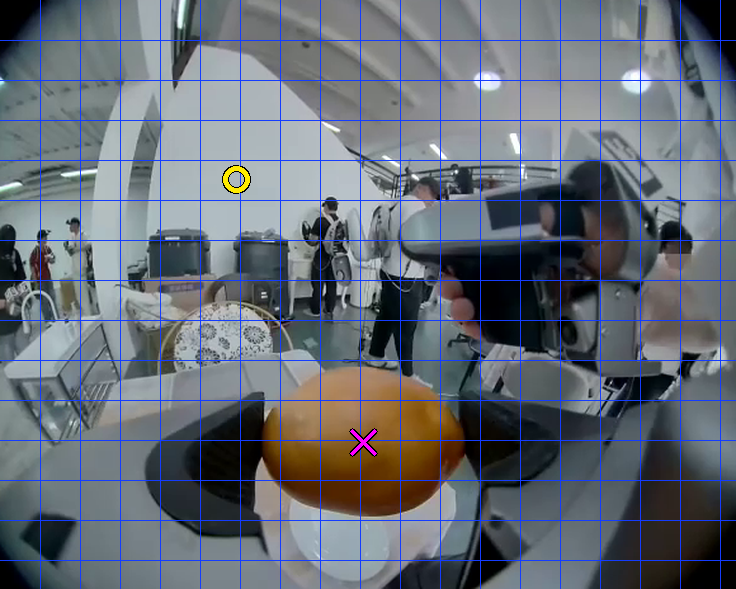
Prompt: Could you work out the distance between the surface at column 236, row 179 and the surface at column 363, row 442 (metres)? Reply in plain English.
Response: The segment joining the surface at column 236, row 179 and the surface at column 363, row 442 has a length of 2.80 metres.

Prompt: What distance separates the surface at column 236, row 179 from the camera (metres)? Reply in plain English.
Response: The scene depth at the surface at column 236, row 179 is 1.85 metres.

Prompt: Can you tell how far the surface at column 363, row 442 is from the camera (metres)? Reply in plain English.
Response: Relative to the camera, the surface at column 363, row 442 sits at a depth of 0.06 metres.

